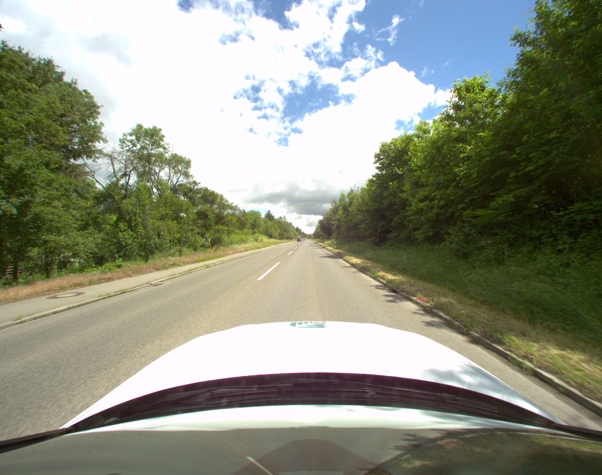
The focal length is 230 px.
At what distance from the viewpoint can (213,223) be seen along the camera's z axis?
2741cm

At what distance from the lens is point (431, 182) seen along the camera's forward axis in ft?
37.0

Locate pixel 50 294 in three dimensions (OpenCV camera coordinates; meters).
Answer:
(-7.99, 1.82, 7.07)

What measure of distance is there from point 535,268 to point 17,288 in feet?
47.1

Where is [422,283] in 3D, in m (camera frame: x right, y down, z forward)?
(3.63, 1.45, 6.97)

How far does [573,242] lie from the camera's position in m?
6.10

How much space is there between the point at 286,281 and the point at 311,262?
245 inches

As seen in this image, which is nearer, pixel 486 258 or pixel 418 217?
pixel 486 258

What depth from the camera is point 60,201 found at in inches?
349

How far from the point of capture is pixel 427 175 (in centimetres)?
1038

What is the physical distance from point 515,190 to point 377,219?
49.9 feet

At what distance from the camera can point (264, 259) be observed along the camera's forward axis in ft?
57.7

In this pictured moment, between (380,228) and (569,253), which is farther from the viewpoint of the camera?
(380,228)

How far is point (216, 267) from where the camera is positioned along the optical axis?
13.6 meters

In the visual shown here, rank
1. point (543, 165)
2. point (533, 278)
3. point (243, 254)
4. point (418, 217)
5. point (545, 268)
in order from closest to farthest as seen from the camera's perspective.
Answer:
point (533, 278)
point (545, 268)
point (543, 165)
point (418, 217)
point (243, 254)

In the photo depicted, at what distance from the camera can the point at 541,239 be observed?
6.71 meters

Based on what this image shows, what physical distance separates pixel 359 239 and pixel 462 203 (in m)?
21.1

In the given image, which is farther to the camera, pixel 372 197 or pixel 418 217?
pixel 372 197

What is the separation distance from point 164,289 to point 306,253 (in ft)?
50.4

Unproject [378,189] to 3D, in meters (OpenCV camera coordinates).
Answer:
(6.27, -3.94, 19.29)

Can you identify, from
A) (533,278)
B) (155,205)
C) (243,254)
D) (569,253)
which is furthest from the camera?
(243,254)

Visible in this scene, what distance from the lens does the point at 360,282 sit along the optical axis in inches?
297

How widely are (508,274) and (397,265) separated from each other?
5.21 metres
